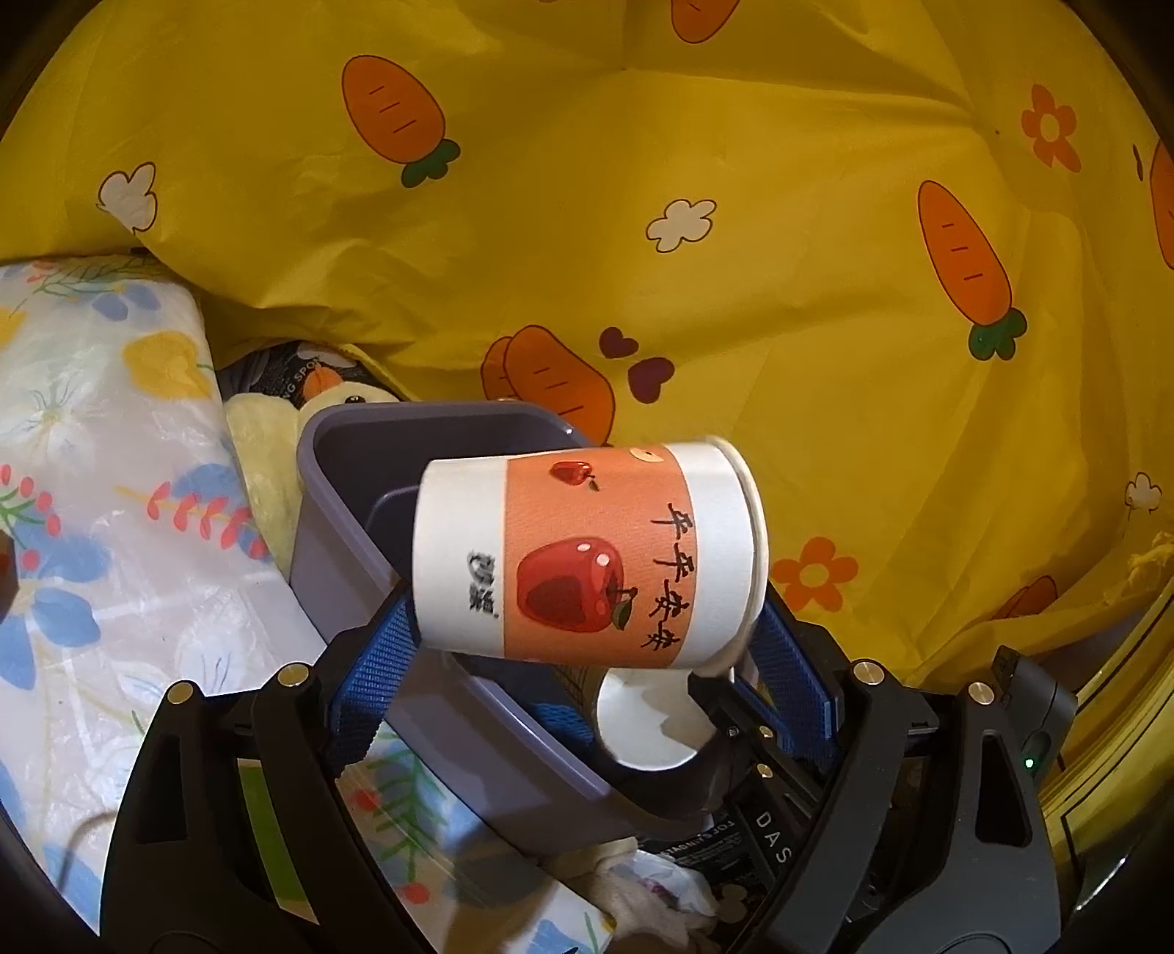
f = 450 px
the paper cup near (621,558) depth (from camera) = 9.6 centimetres.
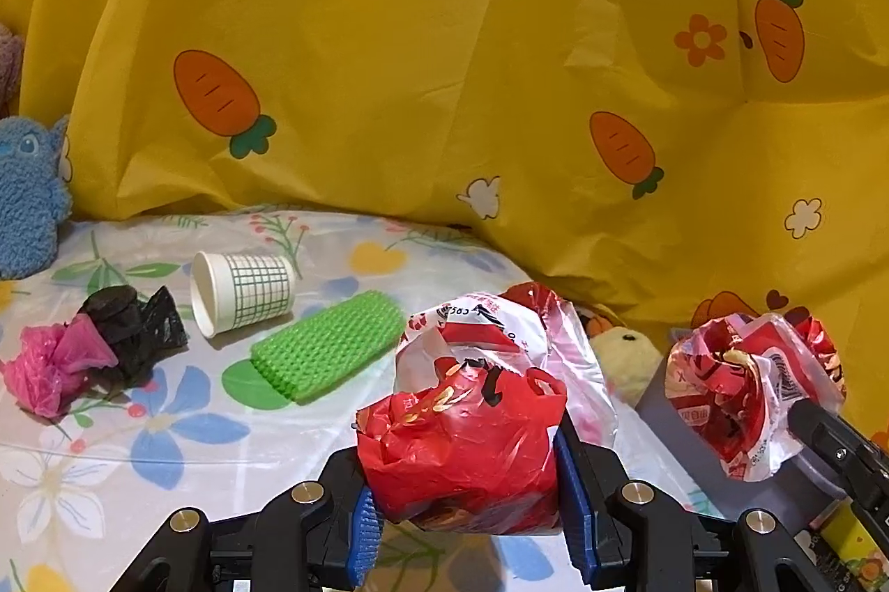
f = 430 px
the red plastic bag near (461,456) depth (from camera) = 8.5 centimetres.
